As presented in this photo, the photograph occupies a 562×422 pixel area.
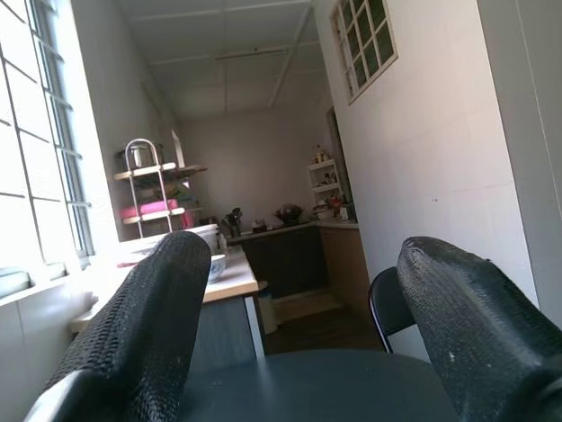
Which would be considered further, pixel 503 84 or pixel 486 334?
pixel 503 84

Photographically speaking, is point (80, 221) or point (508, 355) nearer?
point (508, 355)

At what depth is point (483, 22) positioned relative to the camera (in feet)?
3.457

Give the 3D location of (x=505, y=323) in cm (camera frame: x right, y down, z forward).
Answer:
(3.9, 1.9, 6.2)

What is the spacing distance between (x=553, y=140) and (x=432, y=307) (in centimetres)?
127.0

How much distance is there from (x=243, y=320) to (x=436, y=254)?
0.813 meters

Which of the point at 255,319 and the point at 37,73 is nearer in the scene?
the point at 255,319

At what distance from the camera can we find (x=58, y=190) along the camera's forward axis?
1019 millimetres

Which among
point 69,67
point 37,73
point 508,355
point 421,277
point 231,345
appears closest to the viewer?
point 508,355

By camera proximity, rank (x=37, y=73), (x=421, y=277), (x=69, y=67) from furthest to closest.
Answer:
(x=69, y=67) → (x=37, y=73) → (x=421, y=277)

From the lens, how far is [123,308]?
66 millimetres

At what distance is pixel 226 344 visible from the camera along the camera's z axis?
845mm

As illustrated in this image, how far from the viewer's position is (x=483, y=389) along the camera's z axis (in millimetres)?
66

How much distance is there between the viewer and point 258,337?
851 millimetres

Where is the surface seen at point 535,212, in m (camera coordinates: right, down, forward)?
(0.749, 0.005, 1.061)

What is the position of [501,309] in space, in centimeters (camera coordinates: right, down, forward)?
(3.9, 1.7, 6.4)

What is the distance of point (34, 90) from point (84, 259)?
50.5 centimetres

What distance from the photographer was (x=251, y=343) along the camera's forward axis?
2.788 feet

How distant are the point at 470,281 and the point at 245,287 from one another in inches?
31.40

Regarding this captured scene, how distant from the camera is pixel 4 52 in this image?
0.946 meters

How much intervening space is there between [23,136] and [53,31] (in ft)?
1.694

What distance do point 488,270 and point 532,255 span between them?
121.1 centimetres

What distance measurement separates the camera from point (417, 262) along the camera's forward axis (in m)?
0.090
